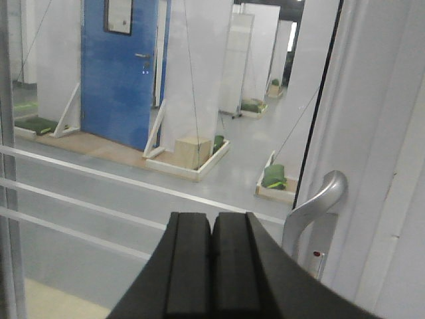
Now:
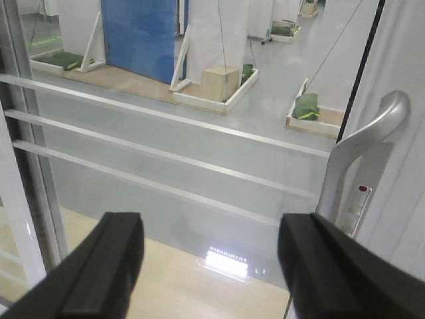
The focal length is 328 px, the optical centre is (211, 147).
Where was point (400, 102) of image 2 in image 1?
[337, 180]
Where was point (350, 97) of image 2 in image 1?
[300, 173]
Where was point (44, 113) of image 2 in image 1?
[20, 179]
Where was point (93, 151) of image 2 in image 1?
[65, 217]
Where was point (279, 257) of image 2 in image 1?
on the gripper
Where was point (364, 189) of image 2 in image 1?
[318, 254]
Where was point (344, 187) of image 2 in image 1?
[299, 254]
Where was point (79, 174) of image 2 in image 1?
[47, 240]
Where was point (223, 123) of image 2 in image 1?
[192, 193]
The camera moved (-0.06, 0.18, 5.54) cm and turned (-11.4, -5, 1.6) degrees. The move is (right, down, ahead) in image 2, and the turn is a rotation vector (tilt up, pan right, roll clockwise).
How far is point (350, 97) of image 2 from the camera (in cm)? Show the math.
Match in image 1: (300, 173)
Lens distortion: small
With the camera's turn undone = (300, 173) rotated by (11.4, 5, -1.6) degrees = (332, 104)
Parallax in x = 332 - 350 = -18 px
Pixels from centre = 332 - 211 = 121 px
Depth = (focal length * move right - pixels from centre * move ahead) / parallax = (328 * (-0.06) - 121 * 5.54) / (-18) = (-19.68 - 670.34) / (-18) = -690.02 / (-18) = 38.3 cm
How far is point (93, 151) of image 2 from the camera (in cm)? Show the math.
Match in image 1: (65, 217)
Lens distortion: small
With the camera's turn undone = (65, 217) rotated by (11.4, 5, -1.6) degrees = (102, 153)
Parallax in x = 102 - 93 = 9 px, too small to triangulate
Depth by eye: about 59.5 cm
